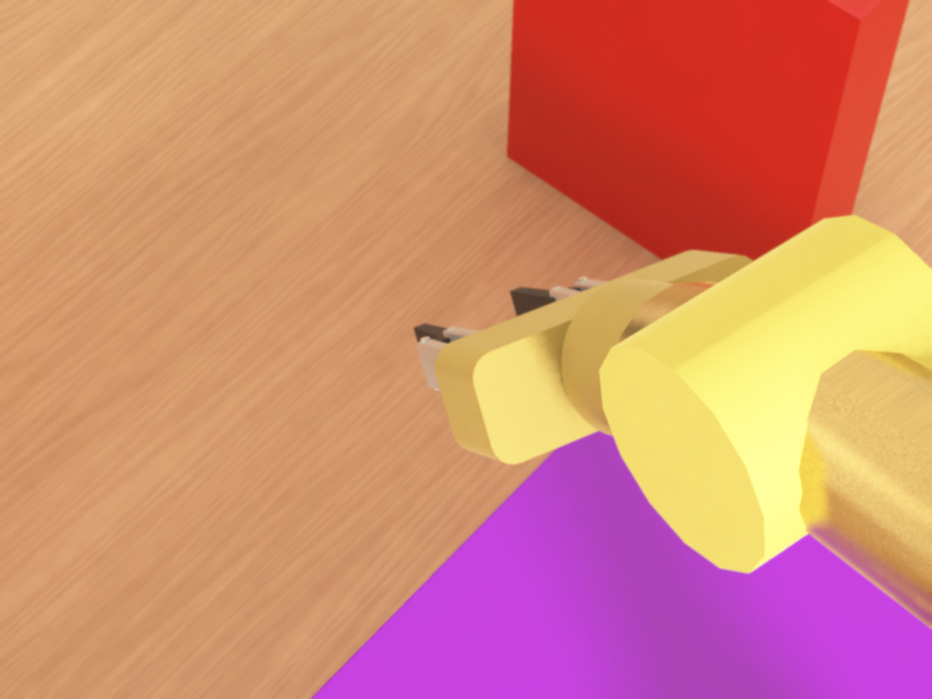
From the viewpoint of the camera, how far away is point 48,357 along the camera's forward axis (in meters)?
2.258

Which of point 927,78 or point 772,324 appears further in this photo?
point 927,78

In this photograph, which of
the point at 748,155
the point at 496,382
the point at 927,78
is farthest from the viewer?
the point at 927,78

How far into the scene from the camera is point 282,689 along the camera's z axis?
203.7 cm

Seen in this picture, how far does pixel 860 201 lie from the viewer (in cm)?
239.4

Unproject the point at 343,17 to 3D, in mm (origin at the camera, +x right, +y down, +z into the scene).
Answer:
(-154, -415, 2550)

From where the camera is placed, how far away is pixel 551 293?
1.002 metres

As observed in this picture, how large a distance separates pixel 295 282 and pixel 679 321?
62.83 inches

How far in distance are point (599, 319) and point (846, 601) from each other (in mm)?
588

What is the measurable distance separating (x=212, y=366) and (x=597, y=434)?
0.890m

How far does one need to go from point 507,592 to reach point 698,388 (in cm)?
67.4

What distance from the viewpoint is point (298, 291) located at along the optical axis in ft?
7.586

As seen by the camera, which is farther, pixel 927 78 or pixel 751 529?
pixel 927 78

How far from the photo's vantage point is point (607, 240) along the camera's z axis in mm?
2358

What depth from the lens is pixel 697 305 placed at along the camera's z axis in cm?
76.0

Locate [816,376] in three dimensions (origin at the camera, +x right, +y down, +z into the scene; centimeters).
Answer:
(12.5, 1.0, 72.9)

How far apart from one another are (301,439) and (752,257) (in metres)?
0.527

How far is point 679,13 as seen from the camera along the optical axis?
2024 millimetres

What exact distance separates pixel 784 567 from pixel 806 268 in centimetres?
66.3

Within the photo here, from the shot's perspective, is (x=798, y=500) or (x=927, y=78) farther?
(x=927, y=78)

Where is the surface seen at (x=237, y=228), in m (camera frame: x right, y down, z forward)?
(-0.265, -0.140, 2.362)

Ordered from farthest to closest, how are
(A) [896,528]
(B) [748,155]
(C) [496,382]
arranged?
(B) [748,155]
(C) [496,382]
(A) [896,528]

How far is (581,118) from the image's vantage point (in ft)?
7.423
